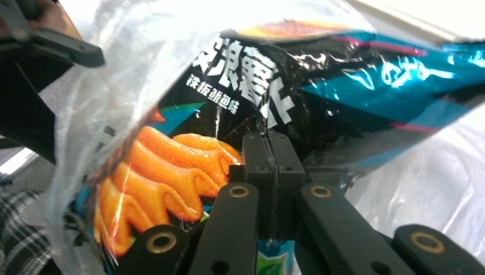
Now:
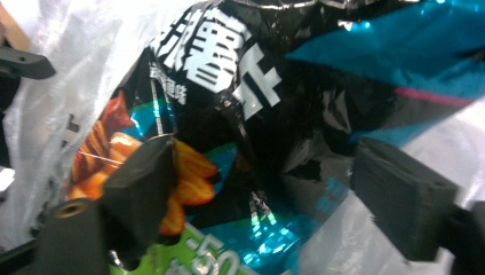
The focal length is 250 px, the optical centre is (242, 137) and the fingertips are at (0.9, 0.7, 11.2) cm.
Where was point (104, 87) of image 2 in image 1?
[145, 98]
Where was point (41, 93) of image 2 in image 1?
[88, 96]
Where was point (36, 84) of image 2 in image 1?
[84, 87]
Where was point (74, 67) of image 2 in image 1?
[117, 75]
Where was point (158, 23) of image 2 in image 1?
[194, 48]
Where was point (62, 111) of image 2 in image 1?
[102, 114]
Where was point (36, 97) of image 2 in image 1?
[83, 99]
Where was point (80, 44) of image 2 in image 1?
[124, 56]
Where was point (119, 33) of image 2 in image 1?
[160, 53]
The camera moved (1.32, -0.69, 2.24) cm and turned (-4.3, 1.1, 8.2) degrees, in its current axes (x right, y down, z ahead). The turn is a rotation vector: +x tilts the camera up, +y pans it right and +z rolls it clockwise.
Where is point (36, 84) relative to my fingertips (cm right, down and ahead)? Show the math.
Same point in image 1: (84, 87)
Lens distortion: small
Corrected for the turn = (84, 87) rotated by (4.3, -1.1, -8.2) degrees = (68, 91)
Shift in x = 68 - 36 = 32 px
Pixels from centre = 68 - 242 = -174 px
Depth = (focal length * move right - pixels from centre * move ahead) / shift = (250 * 1.32 - (-174) * 2.24) / 32 = (330 - (-389.76)) / 32 = 719.76 / 32 = 22.5 cm
Right of the camera: about -18.8 cm
Down from the camera: about -4.8 cm
Offset = (right, down, depth) - fingertips = (-18.8, -4.8, 22.5) - (0.9, 0.7, 11.2) = (-19.7, -5.5, 11.3) cm
Would the fingertips close on that exact spot? no
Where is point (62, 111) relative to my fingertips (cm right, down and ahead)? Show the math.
Same point in image 1: (102, 114)
Lens distortion: small
Corrected for the turn = (102, 114) rotated by (4.3, -1.1, -8.2) degrees = (91, 116)
Shift in x = 91 - 62 = 29 px
Pixels from centre = 91 - 242 = -151 px
Depth = (focal length * move right - pixels from centre * move ahead) / shift = (250 * 1.32 - (-151) * 2.24) / 29 = (330 - (-338.24)) / 29 = 668.24 / 29 = 23.0 cm
Right of the camera = (x - centre x) * depth / focal length = (62 - 242) * 23.0 / 250 = -16.6 cm
Down from the camera = (y - centre y) * depth / focal length = (111 - 137) * 23.0 / 250 = -2.4 cm
Offset = (right, down, depth) - fingertips = (-16.6, -2.4, 23.0) - (0.9, 0.7, 11.2) = (-17.5, -3.1, 11.8) cm
Would the fingertips close on that exact spot? no
